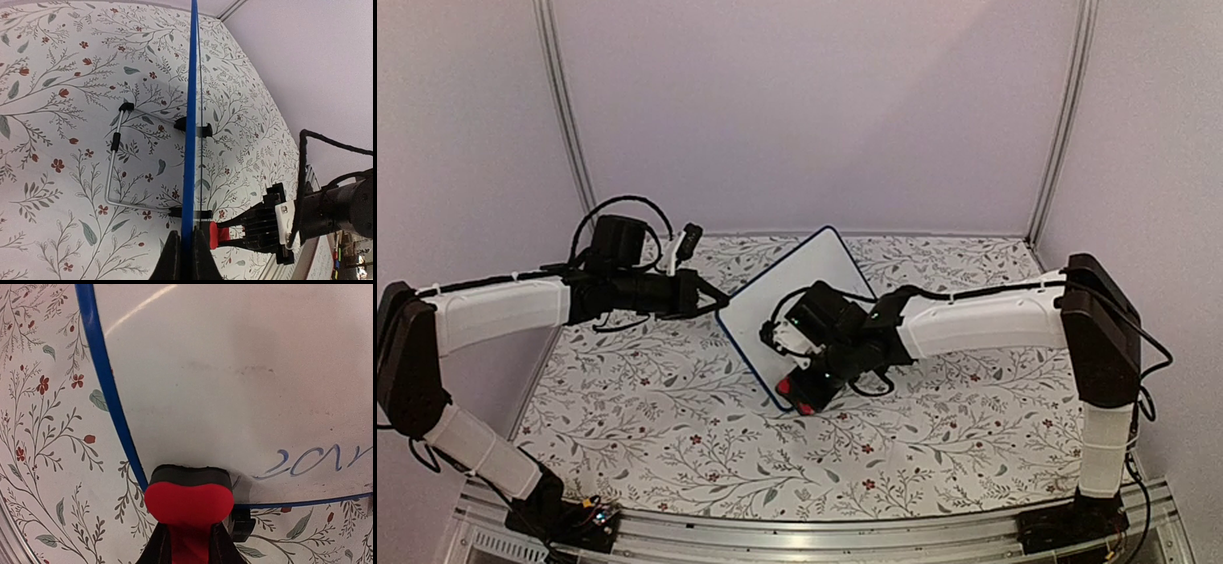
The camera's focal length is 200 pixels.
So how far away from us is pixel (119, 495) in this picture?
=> Pixel (119, 495) sits about 14cm away.
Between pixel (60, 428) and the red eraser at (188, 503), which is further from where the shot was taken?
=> Pixel (60, 428) lies farther out.
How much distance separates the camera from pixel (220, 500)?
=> 8cm or so.
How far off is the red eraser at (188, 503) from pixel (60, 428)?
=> ~14cm
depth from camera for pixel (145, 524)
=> Around 14cm.
